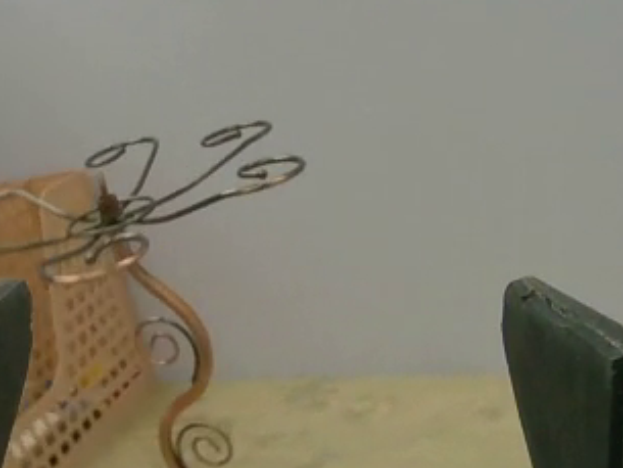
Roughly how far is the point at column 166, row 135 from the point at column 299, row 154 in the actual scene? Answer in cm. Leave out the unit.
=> 15.0
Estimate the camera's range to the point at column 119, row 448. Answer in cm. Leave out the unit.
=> 84.8
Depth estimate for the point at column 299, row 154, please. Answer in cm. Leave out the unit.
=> 80.7
